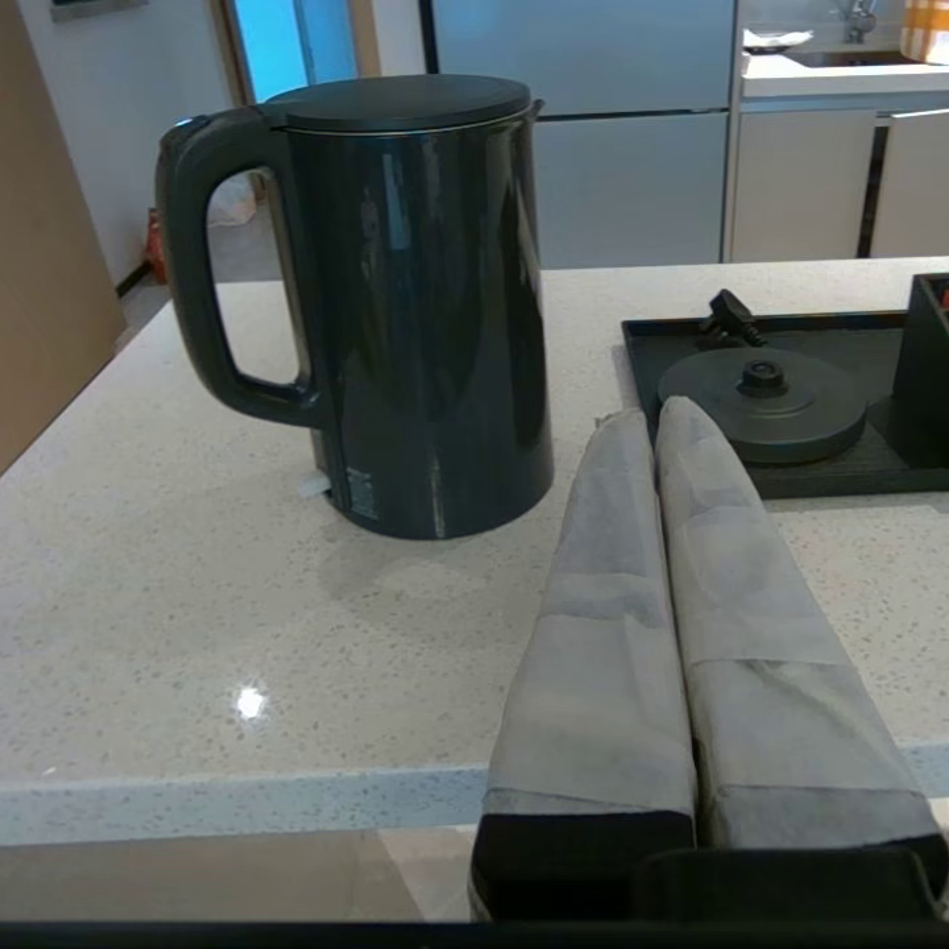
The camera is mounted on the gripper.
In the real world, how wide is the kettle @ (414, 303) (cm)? 18.1 centimeters
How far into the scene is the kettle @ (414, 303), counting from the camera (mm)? 426 millimeters
